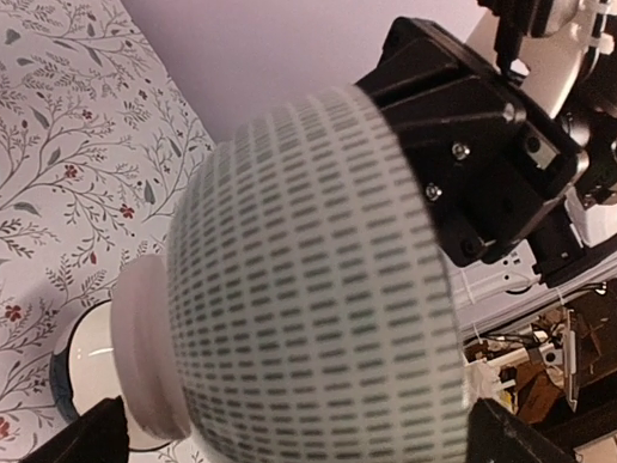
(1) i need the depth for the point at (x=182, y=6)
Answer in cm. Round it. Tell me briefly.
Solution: Along the camera's viewing axis, the point at (x=182, y=6) is 60 cm out.
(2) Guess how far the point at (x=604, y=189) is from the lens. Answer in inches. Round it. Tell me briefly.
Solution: The point at (x=604, y=189) appears at a camera distance of 8 in.
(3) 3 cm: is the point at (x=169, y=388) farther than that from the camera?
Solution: Yes.
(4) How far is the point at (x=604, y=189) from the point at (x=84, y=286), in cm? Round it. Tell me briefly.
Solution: The distance from the point at (x=604, y=189) to the point at (x=84, y=286) is 41 cm.
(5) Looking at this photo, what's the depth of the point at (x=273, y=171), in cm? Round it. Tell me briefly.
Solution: In this image, the depth of the point at (x=273, y=171) is roughly 6 cm.
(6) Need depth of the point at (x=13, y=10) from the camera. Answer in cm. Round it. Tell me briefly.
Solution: Relative to the camera, the point at (x=13, y=10) sits at a depth of 34 cm.
